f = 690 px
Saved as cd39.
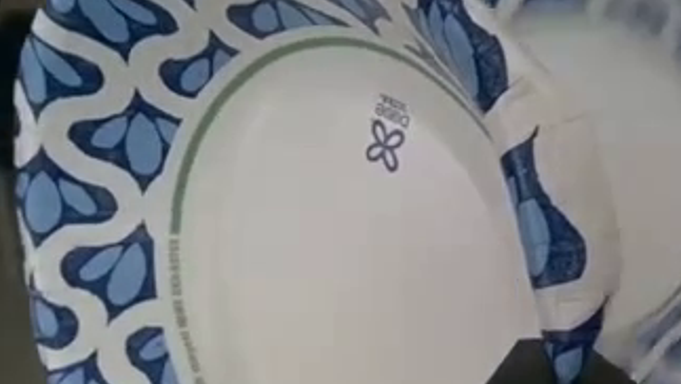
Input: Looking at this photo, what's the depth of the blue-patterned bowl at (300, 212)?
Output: 171 mm
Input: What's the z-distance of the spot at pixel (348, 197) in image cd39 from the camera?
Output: 163 mm
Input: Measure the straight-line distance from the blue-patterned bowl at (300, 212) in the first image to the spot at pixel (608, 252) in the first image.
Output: 87 mm
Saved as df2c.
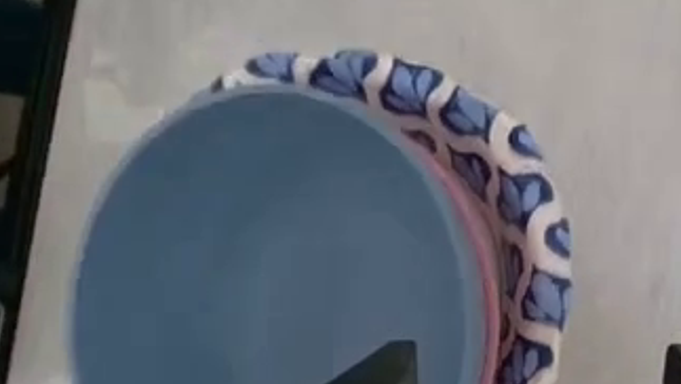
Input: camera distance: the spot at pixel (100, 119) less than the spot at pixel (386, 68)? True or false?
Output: False
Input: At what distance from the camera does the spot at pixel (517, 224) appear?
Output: 229 mm
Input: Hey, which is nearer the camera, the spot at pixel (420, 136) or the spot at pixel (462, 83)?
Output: The spot at pixel (420, 136)
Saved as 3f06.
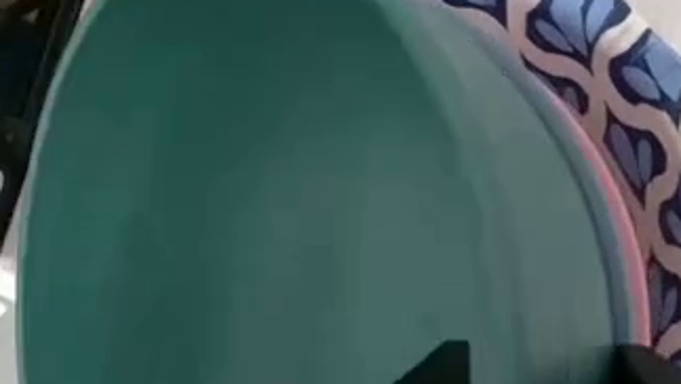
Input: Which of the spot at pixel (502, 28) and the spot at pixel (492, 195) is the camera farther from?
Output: The spot at pixel (502, 28)
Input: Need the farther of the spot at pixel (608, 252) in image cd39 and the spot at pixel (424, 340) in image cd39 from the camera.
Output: The spot at pixel (424, 340) in image cd39
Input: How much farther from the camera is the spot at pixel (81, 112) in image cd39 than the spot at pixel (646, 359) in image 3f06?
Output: 87 mm
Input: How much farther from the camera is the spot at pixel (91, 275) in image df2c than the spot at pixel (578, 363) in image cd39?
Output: 167 mm
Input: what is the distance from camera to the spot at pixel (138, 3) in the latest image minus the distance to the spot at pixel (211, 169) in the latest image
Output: -25 mm
